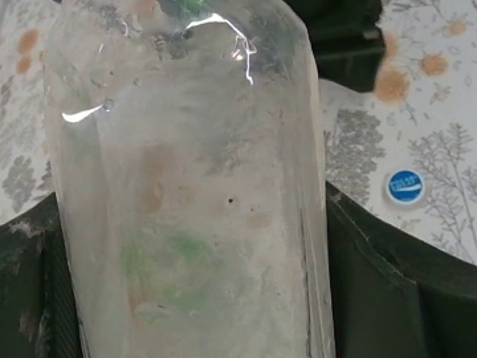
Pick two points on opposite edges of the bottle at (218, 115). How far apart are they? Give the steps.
Real size ≈ 5.3 cm
Endpoints: (47, 126), (318, 110)
Apparent size = √((318 − 47)² + (126 − 110)²) = 271 px
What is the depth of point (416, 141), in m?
0.417
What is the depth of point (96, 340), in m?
0.106
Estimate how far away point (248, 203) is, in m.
0.093
